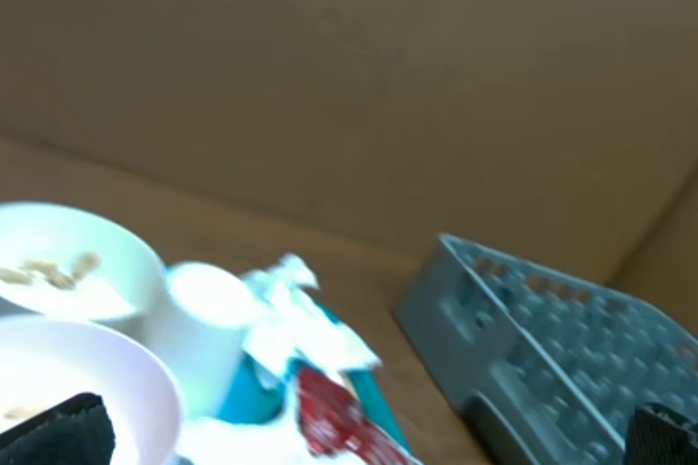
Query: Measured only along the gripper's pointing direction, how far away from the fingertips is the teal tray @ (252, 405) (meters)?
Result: 0.211 meters
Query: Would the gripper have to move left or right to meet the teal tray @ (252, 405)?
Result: Left
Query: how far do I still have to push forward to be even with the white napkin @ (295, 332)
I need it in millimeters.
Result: 286 millimeters
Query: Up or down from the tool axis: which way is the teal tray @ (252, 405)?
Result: Down
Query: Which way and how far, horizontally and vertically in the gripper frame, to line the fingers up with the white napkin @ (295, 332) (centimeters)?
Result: 6.0 centimeters to the left; 19.3 centimeters down
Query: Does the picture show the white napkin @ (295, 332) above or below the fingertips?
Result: Above
